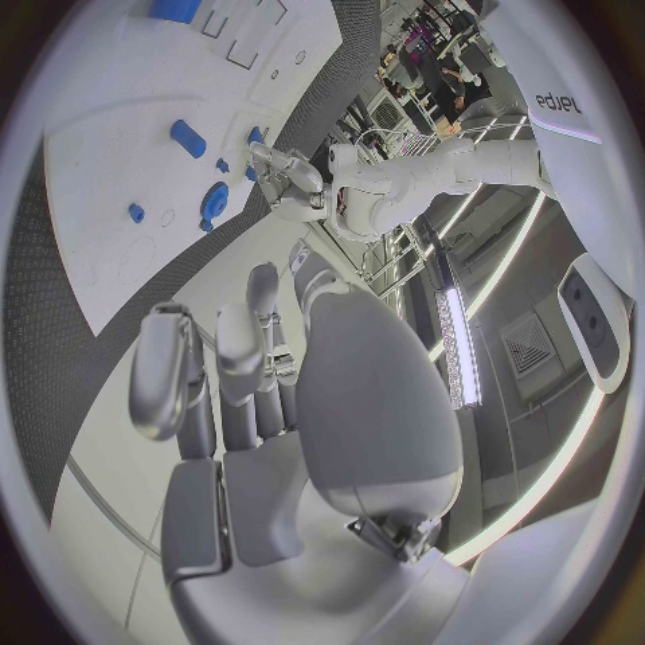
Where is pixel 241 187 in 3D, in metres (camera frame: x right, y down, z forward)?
(-0.160, -0.233, 0.330)

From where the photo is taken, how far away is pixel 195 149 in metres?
0.110

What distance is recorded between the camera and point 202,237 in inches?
12.37

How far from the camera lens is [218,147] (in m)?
0.184

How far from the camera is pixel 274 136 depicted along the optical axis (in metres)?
0.282

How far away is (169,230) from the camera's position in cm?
20.6

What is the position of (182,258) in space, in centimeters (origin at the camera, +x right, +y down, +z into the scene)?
(-26.5, -10.2, 29.5)

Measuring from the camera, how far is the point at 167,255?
237mm

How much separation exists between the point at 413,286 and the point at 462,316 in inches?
102.35

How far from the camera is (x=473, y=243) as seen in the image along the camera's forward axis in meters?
2.304

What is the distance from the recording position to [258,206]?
52.1 centimetres

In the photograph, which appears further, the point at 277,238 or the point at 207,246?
the point at 277,238

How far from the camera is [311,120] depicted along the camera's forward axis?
0.361 meters

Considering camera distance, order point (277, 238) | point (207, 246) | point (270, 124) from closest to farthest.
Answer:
1. point (270, 124)
2. point (207, 246)
3. point (277, 238)

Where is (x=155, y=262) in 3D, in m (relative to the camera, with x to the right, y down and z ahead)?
(-0.251, -0.076, 0.213)

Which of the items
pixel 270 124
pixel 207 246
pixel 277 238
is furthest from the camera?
pixel 277 238

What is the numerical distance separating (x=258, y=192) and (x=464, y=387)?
789 millimetres

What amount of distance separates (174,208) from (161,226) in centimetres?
2.6

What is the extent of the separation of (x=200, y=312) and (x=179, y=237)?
0.850 meters

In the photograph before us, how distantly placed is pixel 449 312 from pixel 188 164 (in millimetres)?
766

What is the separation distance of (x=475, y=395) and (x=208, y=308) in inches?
51.03
